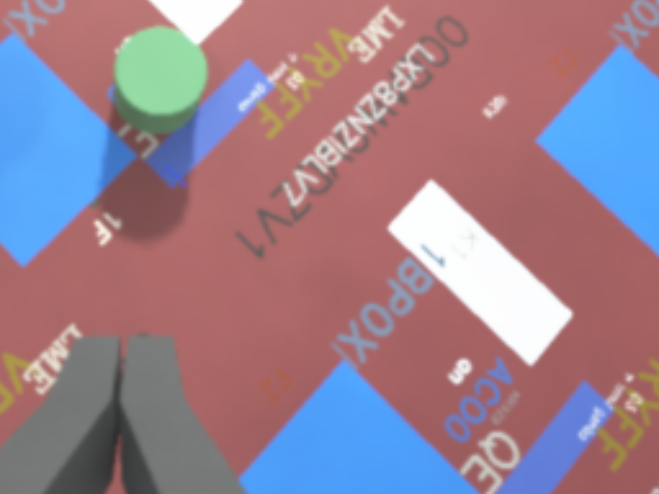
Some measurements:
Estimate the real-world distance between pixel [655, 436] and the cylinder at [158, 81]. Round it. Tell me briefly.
approx 26 centimetres
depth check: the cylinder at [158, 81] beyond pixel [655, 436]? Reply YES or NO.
NO.
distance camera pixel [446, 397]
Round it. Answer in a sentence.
It's 41 centimetres away.
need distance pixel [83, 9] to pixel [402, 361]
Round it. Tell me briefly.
Somewhere around 20 centimetres.
